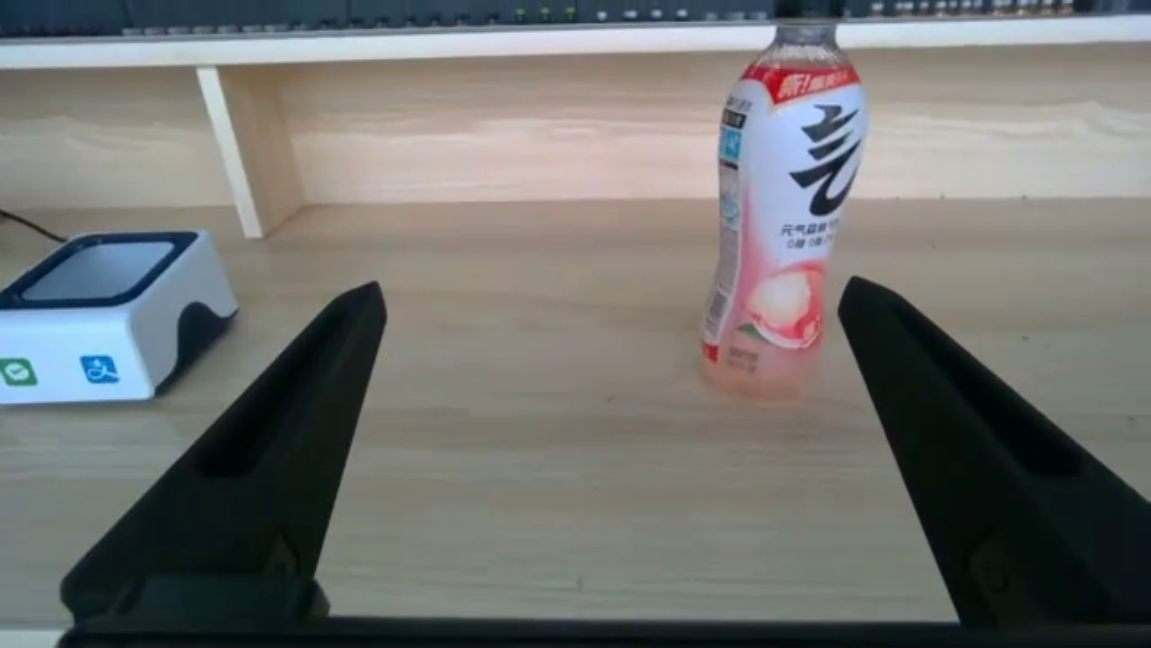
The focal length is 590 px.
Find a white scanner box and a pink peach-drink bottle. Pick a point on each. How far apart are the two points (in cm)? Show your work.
White scanner box: at (105, 315), depth ~ 32.0 cm
Pink peach-drink bottle: at (779, 206), depth ~ 27.6 cm
Difference in the image plane ~ 35.7 cm
Depth difference = 32.0 - 27.6 = 4.4 cm
Straight-line distance = sqrt(difference in the image plane**2 + depth difference**2) = sqrt(35.7**2 + 4.4**2) = 36.0 cm
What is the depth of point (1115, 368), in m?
0.376
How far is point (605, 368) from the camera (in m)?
0.376
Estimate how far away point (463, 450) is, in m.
0.315
